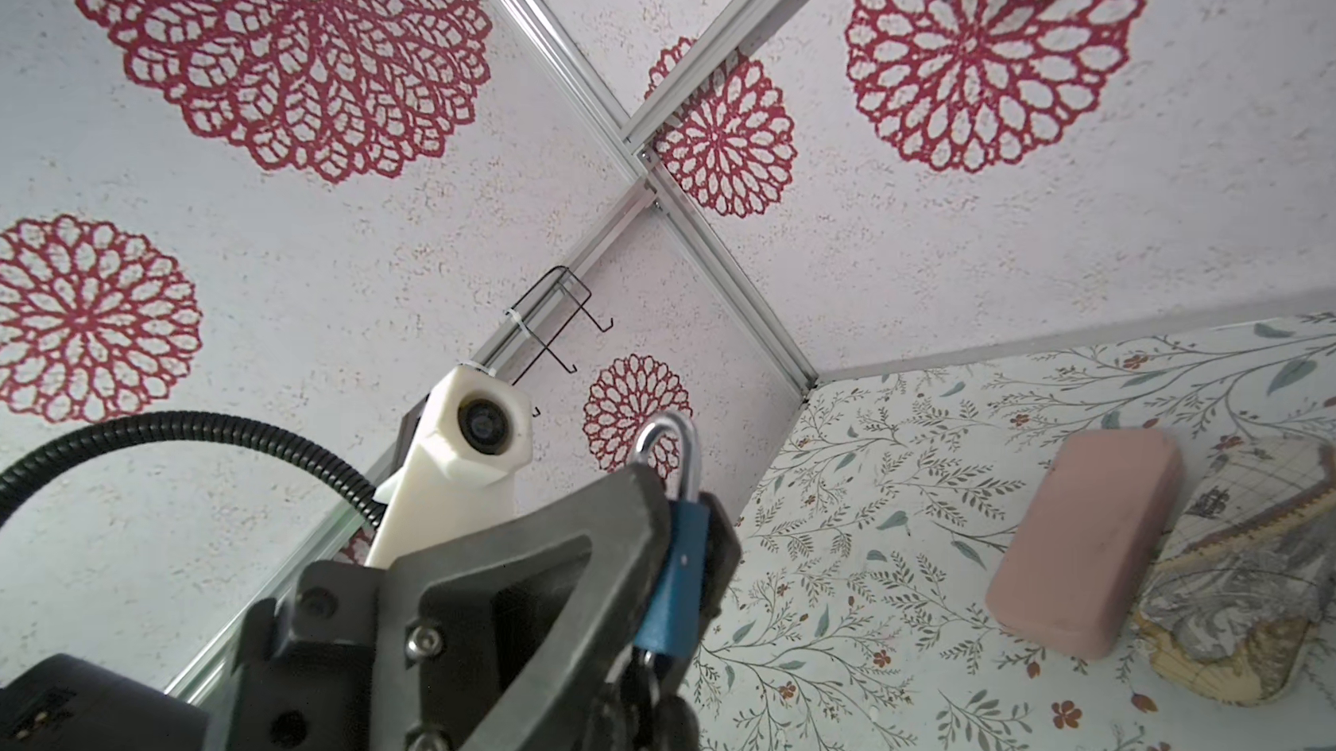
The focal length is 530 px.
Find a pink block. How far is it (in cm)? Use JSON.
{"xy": [1090, 529], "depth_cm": 36.2}
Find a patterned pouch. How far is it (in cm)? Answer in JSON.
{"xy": [1238, 582], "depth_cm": 28.8}
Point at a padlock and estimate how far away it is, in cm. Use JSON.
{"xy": [666, 636], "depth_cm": 9.4}
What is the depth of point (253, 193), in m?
0.533
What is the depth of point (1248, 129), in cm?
37.7
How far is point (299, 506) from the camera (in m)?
0.541
